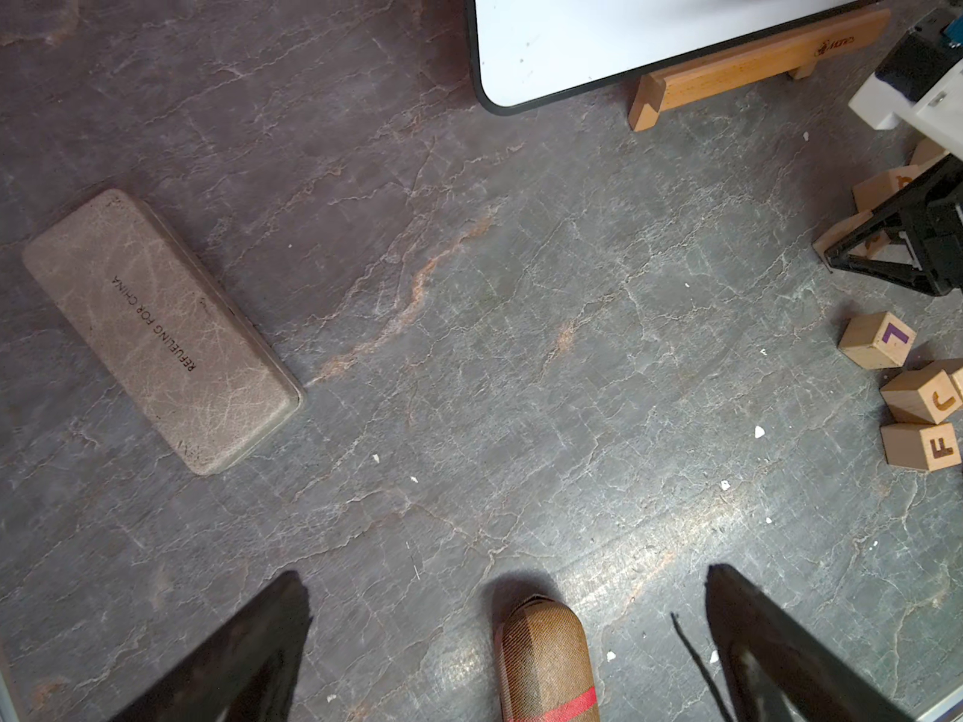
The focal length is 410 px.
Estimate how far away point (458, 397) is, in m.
0.288
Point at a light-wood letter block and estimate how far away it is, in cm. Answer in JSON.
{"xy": [878, 339], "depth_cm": 30.6}
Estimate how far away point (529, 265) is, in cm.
30.4
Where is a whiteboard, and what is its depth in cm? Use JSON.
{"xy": [544, 46], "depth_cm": 23.3}
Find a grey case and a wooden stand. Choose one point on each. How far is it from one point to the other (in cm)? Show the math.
Grey case: pixel (180, 347), depth ~ 23.5 cm
Wooden stand: pixel (789, 53), depth ~ 28.5 cm
Offset in the image plane ~ 43.5 cm
Depth offset = 28.5 - 23.5 = 5.0 cm
Straight-line distance = sqrt(offset in the image plane**2 + depth offset**2) = sqrt(43.5**2 + 5.0**2) = 43.8 cm
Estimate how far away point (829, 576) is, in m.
0.316
